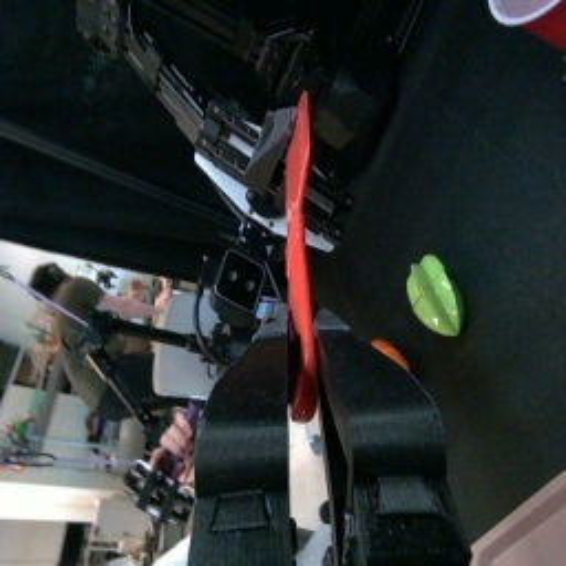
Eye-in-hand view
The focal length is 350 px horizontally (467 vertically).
- Which of these two is further from the camera: the surface at <67, 483>, the surface at <452, 306>?
- The surface at <67, 483>.
- Give me the range from the camera to the surface at <381, 107>.
- About 57.6 centimetres.
- In this image, which is closer: the surface at <25, 321> or the surface at <421, 363>?
- The surface at <421, 363>.
- Under 80 centimetres from the camera, the surface at <414, 200>?
- Yes.
- Estimate depth: the surface at <485, 135>.
- About 40.2 centimetres.
- From the surface at <421, 363>, how far is the surface at <25, 321>?
- About 365.7 centimetres.
